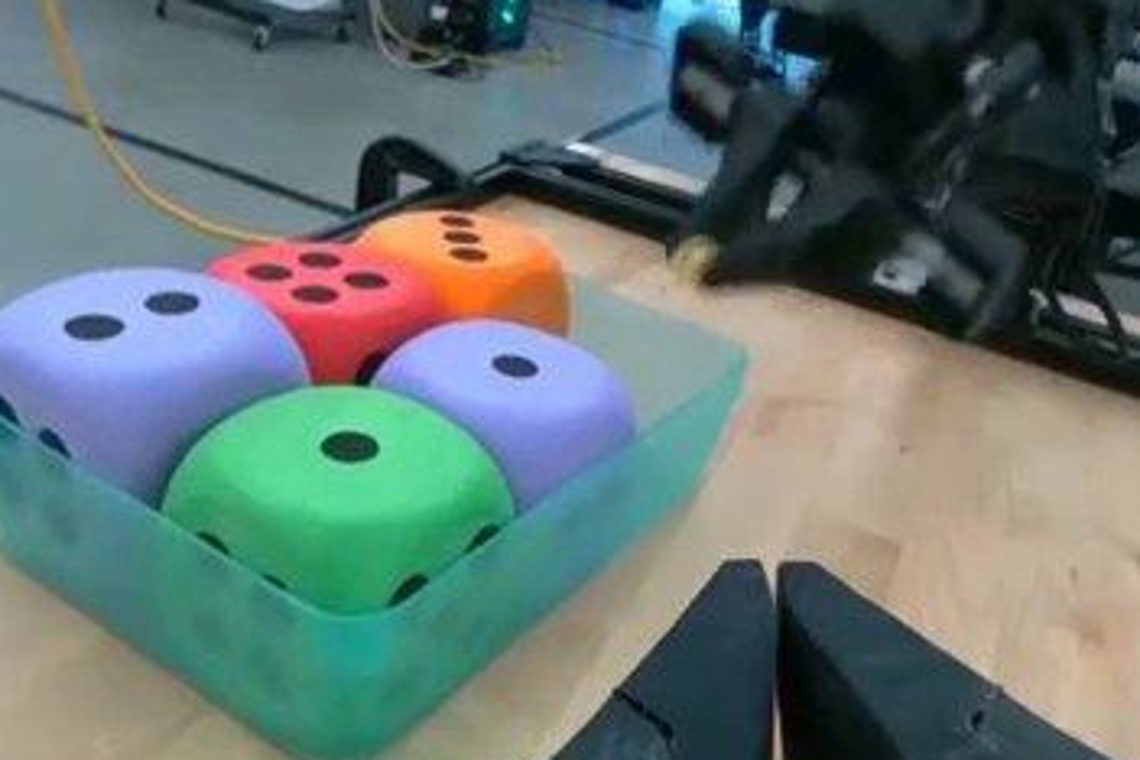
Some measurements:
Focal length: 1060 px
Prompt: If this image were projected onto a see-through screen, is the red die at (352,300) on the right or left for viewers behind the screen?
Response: right

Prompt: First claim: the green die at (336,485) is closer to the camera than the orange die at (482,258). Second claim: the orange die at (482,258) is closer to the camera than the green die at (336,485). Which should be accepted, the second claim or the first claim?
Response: the first claim

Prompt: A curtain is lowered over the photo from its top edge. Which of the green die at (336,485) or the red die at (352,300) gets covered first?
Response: the red die

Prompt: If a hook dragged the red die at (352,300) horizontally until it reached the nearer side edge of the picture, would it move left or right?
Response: left

